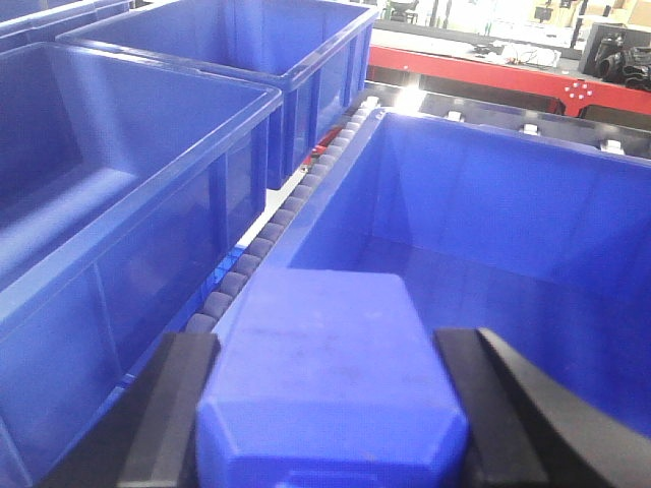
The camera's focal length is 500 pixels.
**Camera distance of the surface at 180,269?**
48.0 centimeters

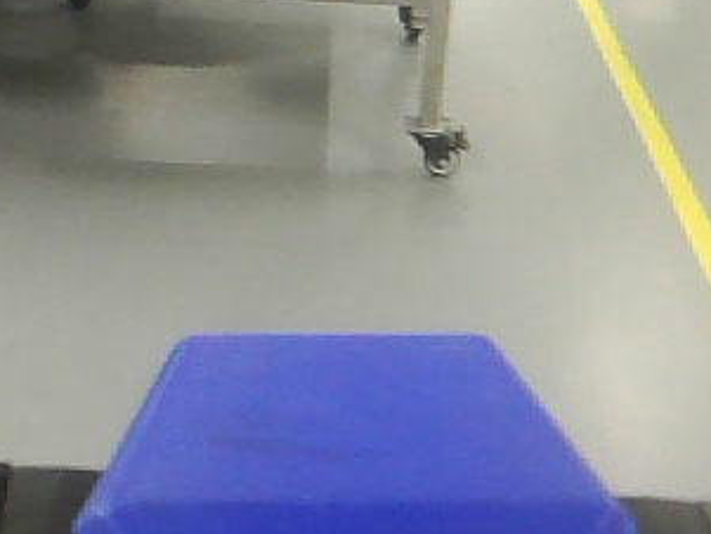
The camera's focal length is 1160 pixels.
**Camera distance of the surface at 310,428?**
10.5 centimeters

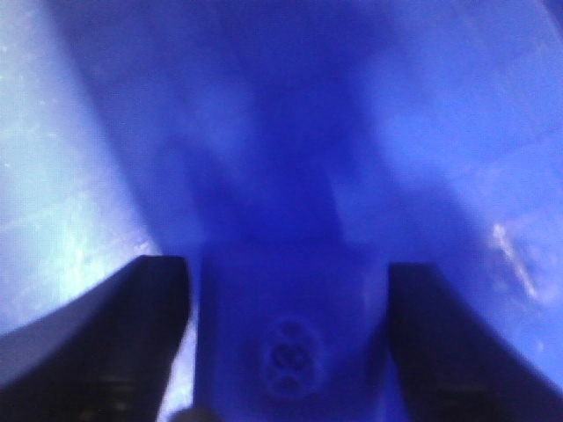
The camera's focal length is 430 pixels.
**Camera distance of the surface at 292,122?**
17.5 centimeters

